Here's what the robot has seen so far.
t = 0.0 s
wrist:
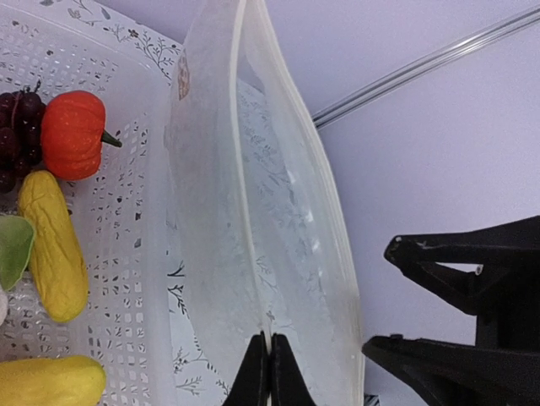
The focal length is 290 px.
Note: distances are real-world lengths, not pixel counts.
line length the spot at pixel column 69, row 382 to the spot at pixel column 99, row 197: 0.166 m.
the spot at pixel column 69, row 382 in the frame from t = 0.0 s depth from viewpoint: 0.133 m.
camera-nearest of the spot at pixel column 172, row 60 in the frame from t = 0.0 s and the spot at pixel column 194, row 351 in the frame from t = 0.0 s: The spot at pixel column 194, row 351 in the frame from t = 0.0 s.
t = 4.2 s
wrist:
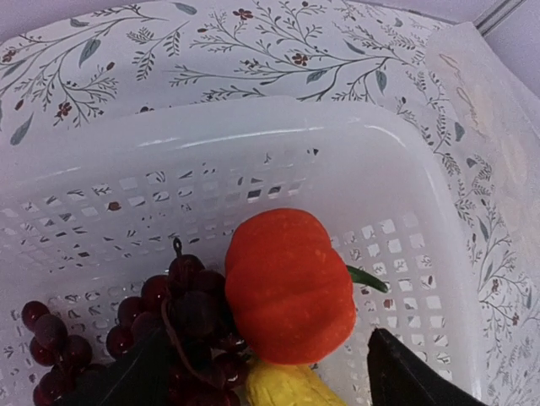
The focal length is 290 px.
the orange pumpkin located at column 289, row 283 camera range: 0.109 m.
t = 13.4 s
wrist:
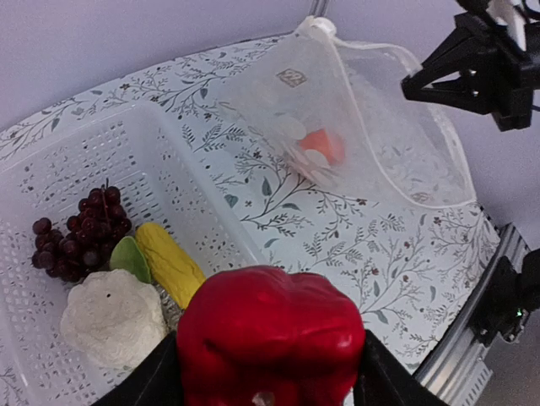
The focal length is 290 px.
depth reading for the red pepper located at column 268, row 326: 0.075 m.
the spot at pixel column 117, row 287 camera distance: 0.253 m.
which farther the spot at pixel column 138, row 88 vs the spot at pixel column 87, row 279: The spot at pixel column 138, row 88.
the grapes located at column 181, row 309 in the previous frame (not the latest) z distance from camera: 0.106 m.
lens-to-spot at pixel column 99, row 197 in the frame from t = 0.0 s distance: 0.242 m.
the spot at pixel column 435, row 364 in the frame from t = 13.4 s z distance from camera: 0.333 m.
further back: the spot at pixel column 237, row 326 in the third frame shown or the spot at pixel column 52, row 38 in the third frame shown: The spot at pixel column 52, row 38 in the third frame shown.
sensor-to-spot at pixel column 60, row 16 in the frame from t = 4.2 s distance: 0.196 m.
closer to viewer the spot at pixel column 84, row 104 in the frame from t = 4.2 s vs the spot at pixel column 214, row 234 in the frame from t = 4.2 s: The spot at pixel column 214, row 234 in the frame from t = 4.2 s.
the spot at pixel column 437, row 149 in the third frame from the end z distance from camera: 0.563 m.
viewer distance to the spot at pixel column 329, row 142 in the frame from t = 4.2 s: 0.113 m.
